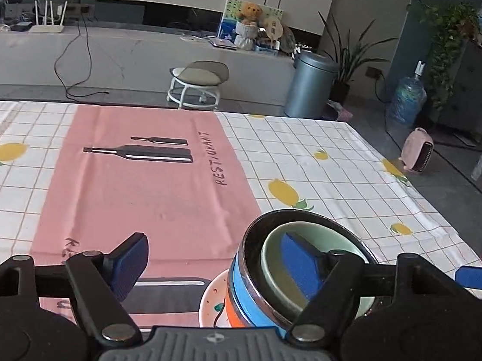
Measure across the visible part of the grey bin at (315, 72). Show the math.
Real size ≈ 23.6 cm
Edges: (291, 82), (330, 91)
Apparent size = √((330 - 291)² + (91 - 82)²) = 40 px
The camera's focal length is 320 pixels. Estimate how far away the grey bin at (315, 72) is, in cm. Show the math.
Depth = focal length × real size / apparent size = 320 × 23.6 / 40 = 188.8 cm
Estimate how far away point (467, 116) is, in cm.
250.0
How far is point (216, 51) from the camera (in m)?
1.759
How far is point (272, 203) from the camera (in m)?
0.472
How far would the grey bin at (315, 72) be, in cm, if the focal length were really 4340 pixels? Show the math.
Depth = focal length × real size / apparent size = 4340 × 23.6 / 40 = 2560.6 cm
